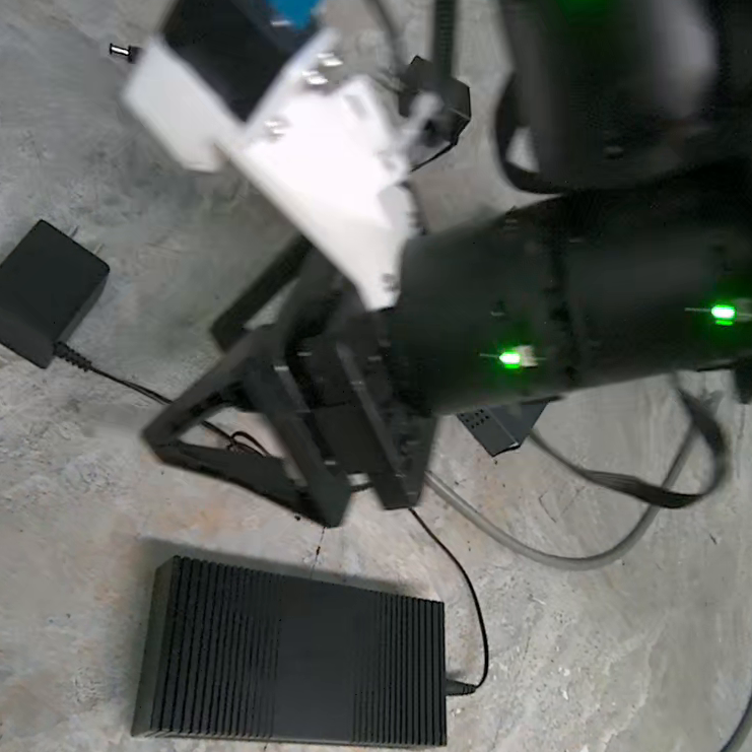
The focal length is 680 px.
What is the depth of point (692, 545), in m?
0.523
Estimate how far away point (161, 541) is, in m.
0.313
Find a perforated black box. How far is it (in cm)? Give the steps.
Position in the image: (276, 659)
Opposite edges: (146, 645), (443, 659)
Apparent span = √((443 - 146)² + (659 - 645)²) = 297 px
Actual span ≈ 13.9 cm
Depth = focal length × actual span / apparent span = 680 × 13.9 / 297 = 31.8 cm
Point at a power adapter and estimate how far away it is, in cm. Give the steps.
Position in the image: (39, 290)
Opposite edges: (1, 343), (75, 241)
Apparent span = √((75 - 1)² + (343 - 241)²) = 126 px
Actual span ≈ 5.3 cm
Depth = focal length × actual span / apparent span = 680 × 5.3 / 126 = 28.6 cm
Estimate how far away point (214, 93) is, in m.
0.181
